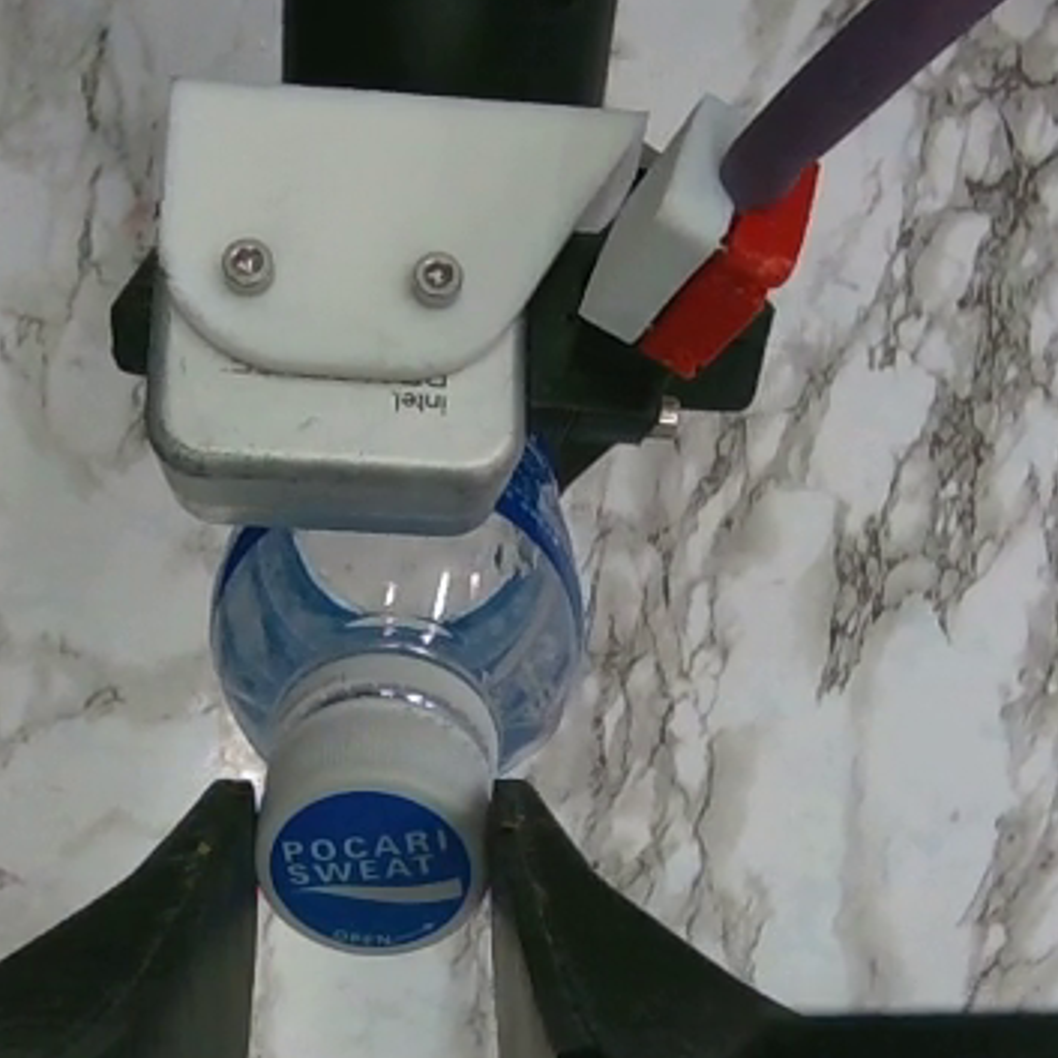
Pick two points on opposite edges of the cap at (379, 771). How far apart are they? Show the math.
True size ≈ 3.8 cm
Edge pixels: (359, 952), (392, 654)
Apparent size = sqrt((392 - 359)^2 + (952 - 654)^2) = 300 px
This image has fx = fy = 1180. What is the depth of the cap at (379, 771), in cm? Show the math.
Distance from the camera = focal length * true size / apparent size = 1180 * 3.8 / 300 = 14.9 cm
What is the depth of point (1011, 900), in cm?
48.2
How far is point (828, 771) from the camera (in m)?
0.453
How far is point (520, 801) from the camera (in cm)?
13.2
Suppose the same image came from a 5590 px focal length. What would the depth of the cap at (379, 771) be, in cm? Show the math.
Distance from the camera = focal length * true size / apparent size = 5590 * 3.8 / 300 = 70.8 cm
